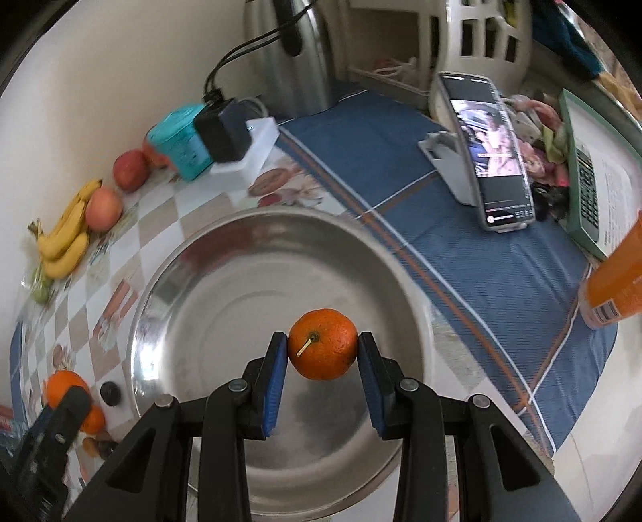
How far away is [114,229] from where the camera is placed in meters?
0.28

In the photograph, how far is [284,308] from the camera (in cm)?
18.9

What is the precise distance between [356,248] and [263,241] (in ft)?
0.27

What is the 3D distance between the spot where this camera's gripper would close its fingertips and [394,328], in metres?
0.06

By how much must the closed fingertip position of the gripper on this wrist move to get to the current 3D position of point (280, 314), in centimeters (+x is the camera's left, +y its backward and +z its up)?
(3.2, -5.9, 0.7)

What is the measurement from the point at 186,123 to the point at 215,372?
0.28 m

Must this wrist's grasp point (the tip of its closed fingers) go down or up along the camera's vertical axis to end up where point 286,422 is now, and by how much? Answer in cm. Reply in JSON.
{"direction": "down", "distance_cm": 6.7}

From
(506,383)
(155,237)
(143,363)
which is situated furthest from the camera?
(155,237)

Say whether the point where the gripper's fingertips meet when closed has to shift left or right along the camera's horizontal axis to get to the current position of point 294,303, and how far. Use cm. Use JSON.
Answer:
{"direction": "left", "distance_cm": 2.1}

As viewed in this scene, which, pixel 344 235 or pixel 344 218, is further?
pixel 344 218

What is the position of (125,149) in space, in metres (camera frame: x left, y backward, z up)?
(0.376, -0.316, 0.245)

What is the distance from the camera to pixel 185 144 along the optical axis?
0.798 ft

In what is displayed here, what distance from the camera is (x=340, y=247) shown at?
0.596 ft

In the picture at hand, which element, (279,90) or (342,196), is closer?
(342,196)

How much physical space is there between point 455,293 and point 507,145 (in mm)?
156

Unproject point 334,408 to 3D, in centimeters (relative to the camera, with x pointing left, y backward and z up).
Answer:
(-1.0, -15.1, -9.1)

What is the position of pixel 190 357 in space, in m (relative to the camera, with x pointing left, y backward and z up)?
(0.111, -0.181, -0.070)

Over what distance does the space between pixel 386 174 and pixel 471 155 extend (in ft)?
0.31

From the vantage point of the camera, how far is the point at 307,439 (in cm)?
14.4

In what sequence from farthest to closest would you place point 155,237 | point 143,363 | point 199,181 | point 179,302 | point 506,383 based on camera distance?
point 199,181 > point 155,237 > point 179,302 > point 143,363 > point 506,383

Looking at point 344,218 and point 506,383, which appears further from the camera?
point 344,218

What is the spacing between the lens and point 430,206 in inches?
8.30

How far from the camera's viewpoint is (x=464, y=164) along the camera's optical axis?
0.575ft

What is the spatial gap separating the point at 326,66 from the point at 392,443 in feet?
1.43

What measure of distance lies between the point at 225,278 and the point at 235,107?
177mm

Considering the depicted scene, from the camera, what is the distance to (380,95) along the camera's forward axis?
328 mm

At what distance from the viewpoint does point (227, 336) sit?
0.612 ft
